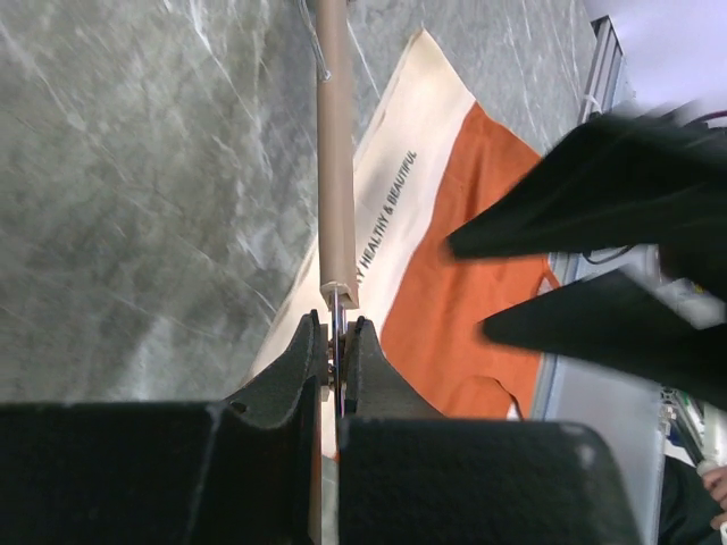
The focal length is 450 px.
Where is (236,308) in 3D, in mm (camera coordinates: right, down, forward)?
(-63, 17, 225)

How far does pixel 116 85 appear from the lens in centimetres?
18.9

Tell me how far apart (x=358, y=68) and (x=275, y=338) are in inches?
7.23

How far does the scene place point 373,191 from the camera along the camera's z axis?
29.5cm

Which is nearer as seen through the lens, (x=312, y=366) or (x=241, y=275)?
(x=312, y=366)

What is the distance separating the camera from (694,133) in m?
0.140

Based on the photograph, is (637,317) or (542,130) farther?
(542,130)

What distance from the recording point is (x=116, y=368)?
0.186 metres

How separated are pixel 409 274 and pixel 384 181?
0.067 meters

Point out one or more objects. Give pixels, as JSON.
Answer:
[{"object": "hanger", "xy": [333, 170]}]

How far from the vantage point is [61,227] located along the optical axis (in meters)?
0.174

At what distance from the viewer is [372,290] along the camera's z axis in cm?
28.9

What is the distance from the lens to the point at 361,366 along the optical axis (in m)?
0.100

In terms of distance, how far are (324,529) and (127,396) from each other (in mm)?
137

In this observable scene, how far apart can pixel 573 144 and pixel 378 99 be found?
164 mm

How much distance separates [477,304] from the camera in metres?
0.370

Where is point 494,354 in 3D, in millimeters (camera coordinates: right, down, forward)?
(115, 69, 384)

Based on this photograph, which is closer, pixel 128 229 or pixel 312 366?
pixel 312 366
